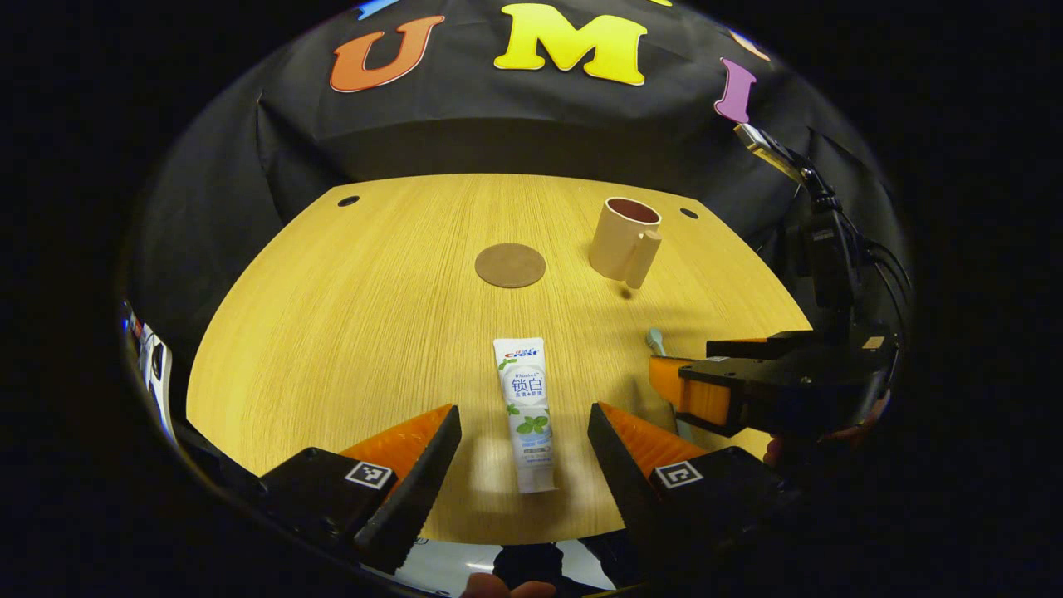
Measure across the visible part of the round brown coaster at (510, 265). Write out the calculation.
True size ≈ 9.0 cm
Edge pixels: (474, 265), (546, 265)
Apparent size = 546 - 474 = 72 px
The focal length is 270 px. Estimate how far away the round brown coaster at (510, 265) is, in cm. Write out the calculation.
Distance from the camera = focal length * true size / apparent size = 270 * 9.0 / 72 = 33.8 cm
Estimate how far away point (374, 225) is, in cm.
37.7
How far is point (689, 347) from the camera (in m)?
0.266
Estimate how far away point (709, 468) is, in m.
0.062
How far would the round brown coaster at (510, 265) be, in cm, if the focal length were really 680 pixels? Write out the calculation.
Distance from the camera = focal length * true size / apparent size = 680 * 9.0 / 72 = 85.0 cm
